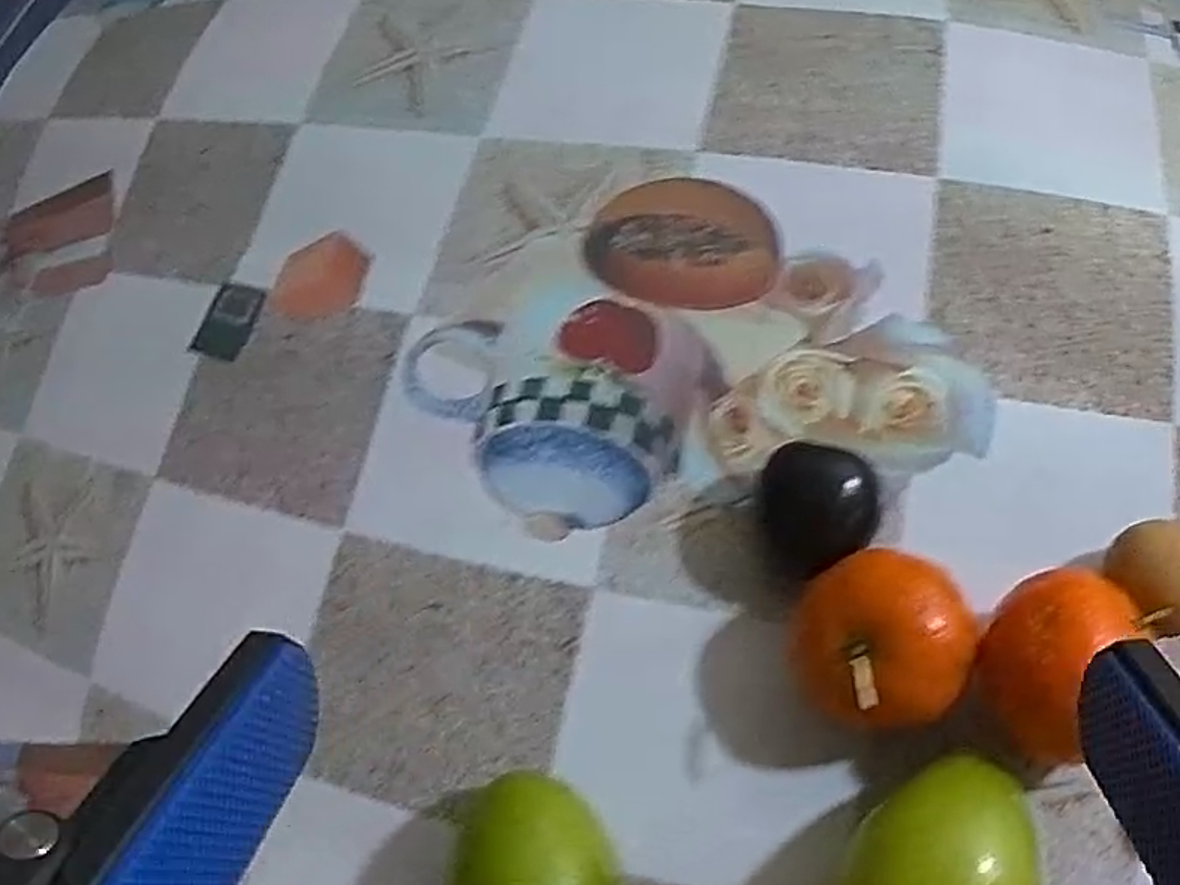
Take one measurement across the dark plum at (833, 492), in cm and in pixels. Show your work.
True size ≈ 2.8 cm
Endpoints: (759, 535), (873, 469)
Size in pixels = √((873 - 759)² + (535 - 469)²) = 132 px
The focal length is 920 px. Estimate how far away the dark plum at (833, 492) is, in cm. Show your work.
Depth = focal length · true size / size in pixels = 920 · 2.8 / 132 = 19.5 cm
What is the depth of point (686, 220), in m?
0.244
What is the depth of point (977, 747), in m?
0.180
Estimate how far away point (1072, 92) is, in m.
0.249
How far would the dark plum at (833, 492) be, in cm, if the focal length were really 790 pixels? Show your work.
Depth = focal length · true size / size in pixels = 790 · 2.8 / 132 = 16.8 cm
